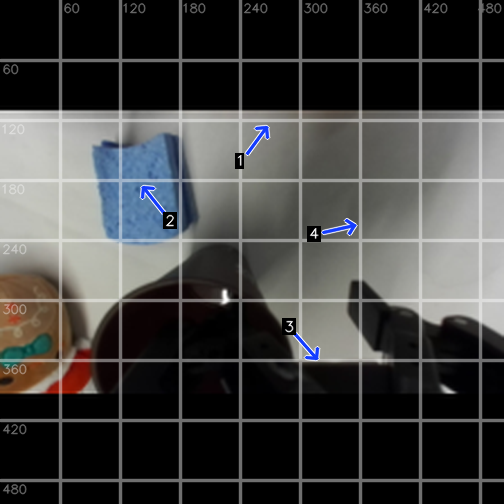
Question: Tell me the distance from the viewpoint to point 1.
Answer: about 21.1 cm

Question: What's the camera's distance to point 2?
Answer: about 19.1 cm

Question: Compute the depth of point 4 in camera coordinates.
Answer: about 23.1 cm

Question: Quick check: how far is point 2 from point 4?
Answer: about 16.9 cm

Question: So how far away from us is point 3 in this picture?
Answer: about 27.5 cm

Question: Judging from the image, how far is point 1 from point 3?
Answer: about 22.1 cm

